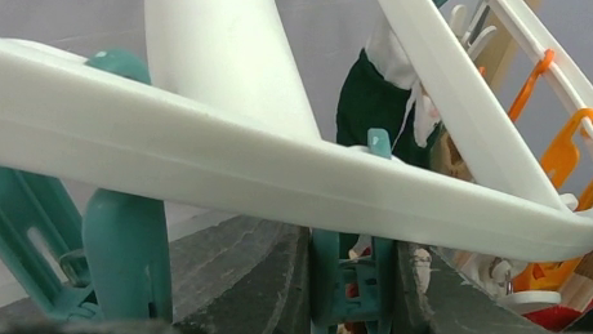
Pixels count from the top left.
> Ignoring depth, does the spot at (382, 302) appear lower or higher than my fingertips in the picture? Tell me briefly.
In the picture, the spot at (382, 302) appears lower than the fingertips.
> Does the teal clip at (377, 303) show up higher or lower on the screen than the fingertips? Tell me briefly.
In the image, the teal clip at (377, 303) appears lower than the fingertips.
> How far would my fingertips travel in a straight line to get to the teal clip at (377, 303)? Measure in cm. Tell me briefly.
From the fingertips, the distance to the teal clip at (377, 303) comes to 3.2 cm.
